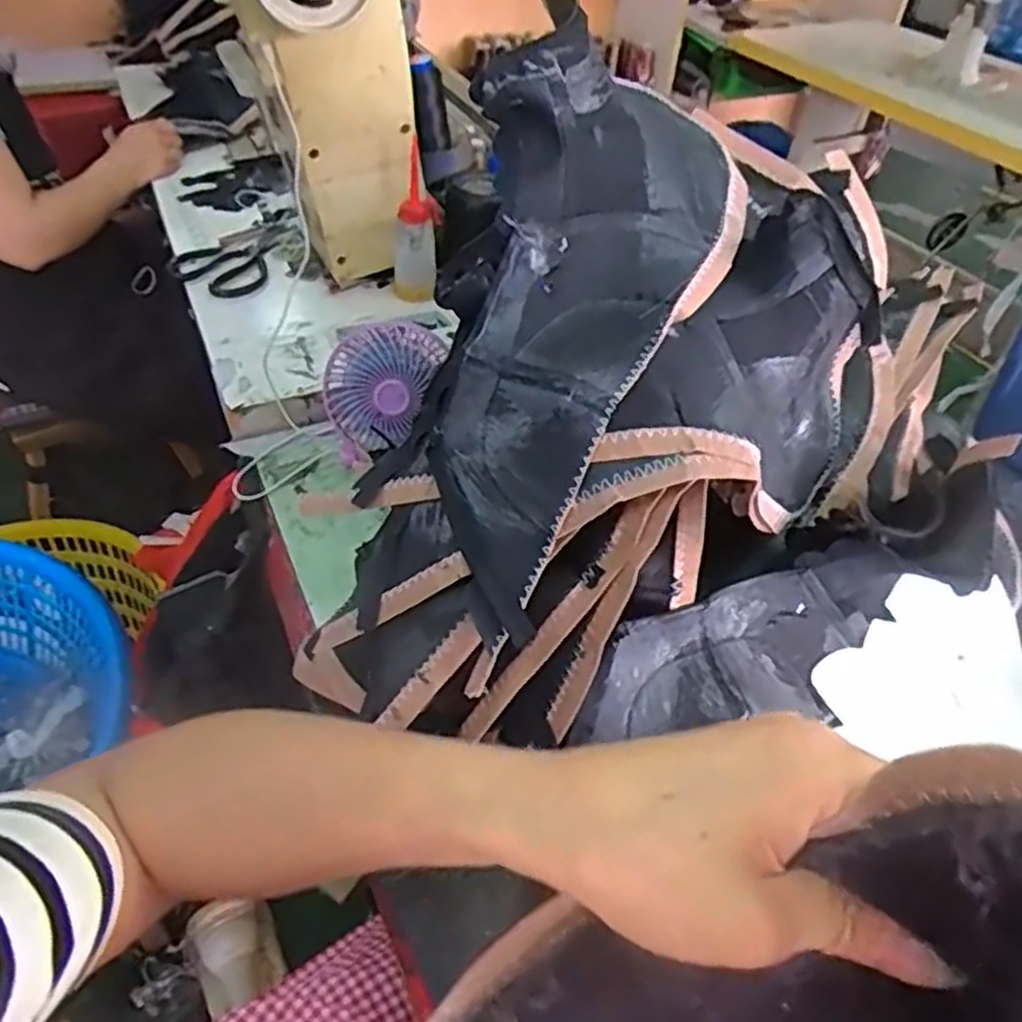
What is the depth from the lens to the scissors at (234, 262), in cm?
96.2
